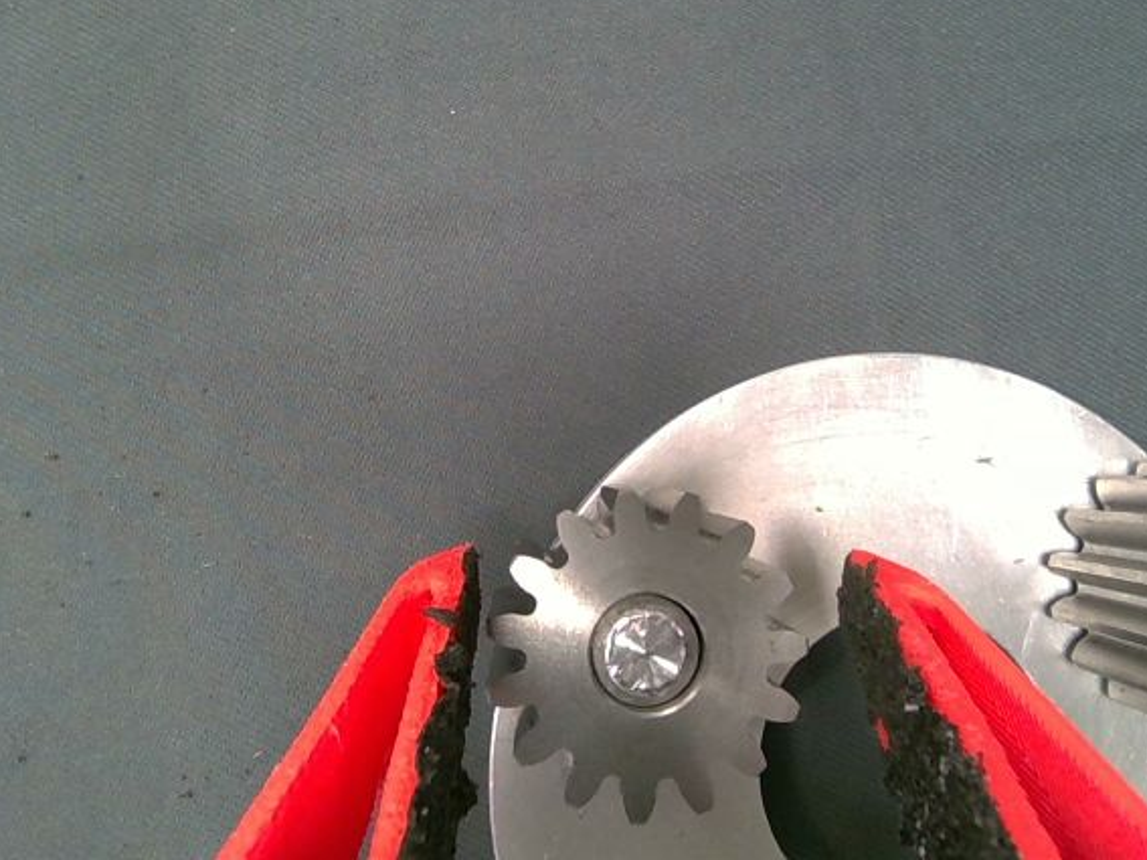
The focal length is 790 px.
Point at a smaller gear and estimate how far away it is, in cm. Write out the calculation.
Location: (642, 650)
Opposite edges: (647, 496), (647, 820)
Size in the image = 820 - 496 = 324 px
Actual size ≈ 3.9 cm
Distance from the camera = focal length * actual size / size in the image = 790 * 3.9 / 324 = 9.5 cm
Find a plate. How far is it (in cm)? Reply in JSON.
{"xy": [901, 458], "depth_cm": 13.8}
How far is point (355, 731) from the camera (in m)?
0.07
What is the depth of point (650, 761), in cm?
9.4
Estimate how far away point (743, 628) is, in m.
0.10
